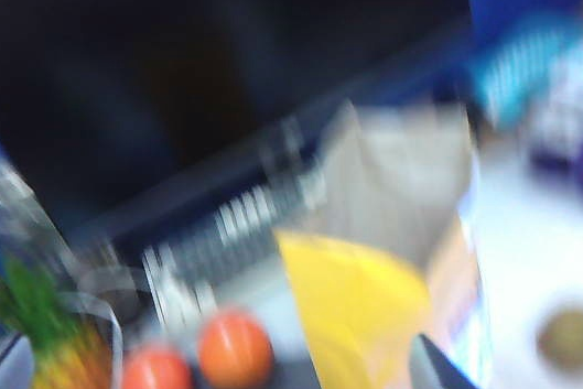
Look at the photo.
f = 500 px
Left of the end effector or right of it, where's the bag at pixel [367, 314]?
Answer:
right
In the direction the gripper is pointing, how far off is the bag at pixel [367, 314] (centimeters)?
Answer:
15.3
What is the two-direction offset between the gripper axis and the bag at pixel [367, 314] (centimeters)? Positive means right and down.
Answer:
(7.0, 16.3)
